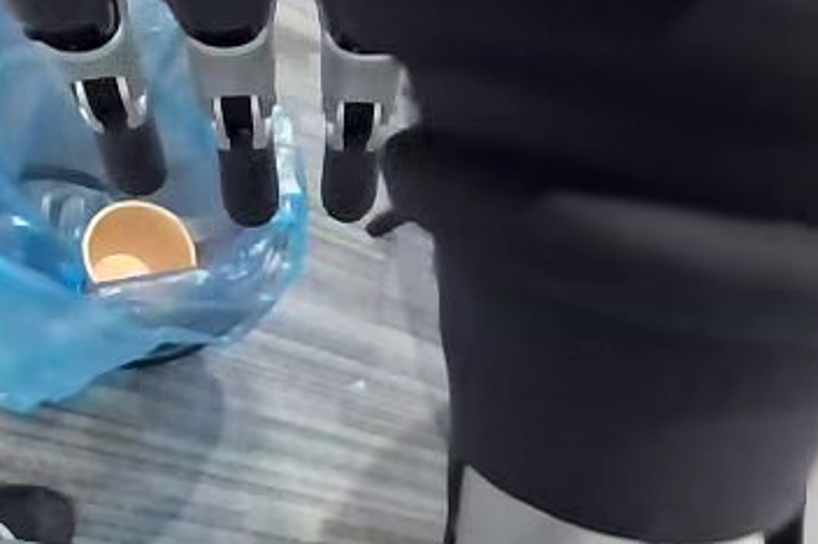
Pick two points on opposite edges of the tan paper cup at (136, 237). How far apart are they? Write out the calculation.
True span ≈ 7.0 cm
Opposite edges: (81, 247), (187, 229)
Span in the image = sqrt((187 - 81)^2 + (247 - 229)^2) = 108 px
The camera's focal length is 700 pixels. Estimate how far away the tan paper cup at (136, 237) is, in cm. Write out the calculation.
Depth = focal length * true span / span in the image = 700 * 7.0 / 108 = 45.4 cm
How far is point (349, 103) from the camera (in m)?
0.145
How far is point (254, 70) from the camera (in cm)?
14.4
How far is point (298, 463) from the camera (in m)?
0.613
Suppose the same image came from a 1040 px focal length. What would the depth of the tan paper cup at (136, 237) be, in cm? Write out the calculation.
Depth = focal length * true span / span in the image = 1040 * 7.0 / 108 = 67.4 cm
